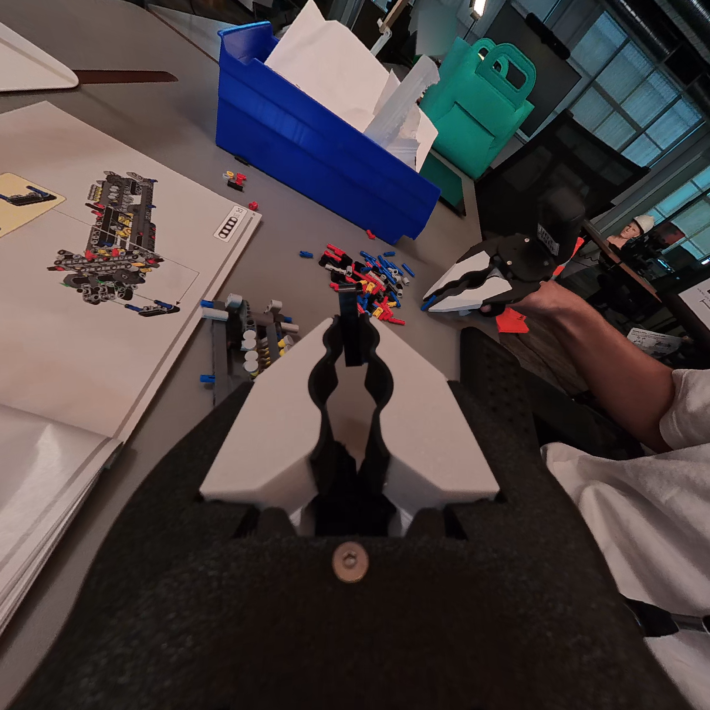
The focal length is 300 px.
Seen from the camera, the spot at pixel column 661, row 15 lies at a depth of 421.8 cm.
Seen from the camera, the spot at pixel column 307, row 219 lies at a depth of 37.5 cm.
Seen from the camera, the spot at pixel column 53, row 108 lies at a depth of 26.0 cm.
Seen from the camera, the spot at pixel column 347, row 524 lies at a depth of 18.4 cm.
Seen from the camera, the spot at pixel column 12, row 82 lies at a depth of 25.3 cm.
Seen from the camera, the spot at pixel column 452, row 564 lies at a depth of 4.9 cm.
